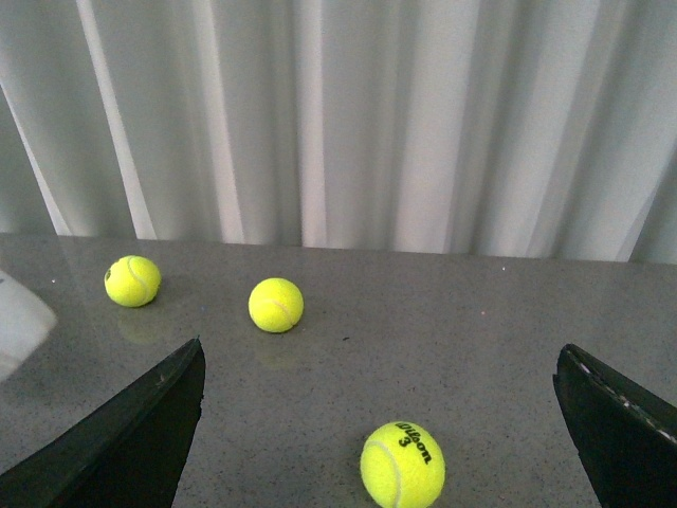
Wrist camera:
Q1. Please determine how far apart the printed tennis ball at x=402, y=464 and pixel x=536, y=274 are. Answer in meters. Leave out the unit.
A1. 0.473

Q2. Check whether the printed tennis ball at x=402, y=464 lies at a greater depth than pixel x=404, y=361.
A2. no

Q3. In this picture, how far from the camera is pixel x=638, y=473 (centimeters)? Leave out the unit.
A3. 7.5

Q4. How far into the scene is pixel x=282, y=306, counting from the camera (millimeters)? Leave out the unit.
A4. 502

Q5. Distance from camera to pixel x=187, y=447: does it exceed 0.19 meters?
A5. no

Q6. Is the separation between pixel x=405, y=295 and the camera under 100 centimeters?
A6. yes

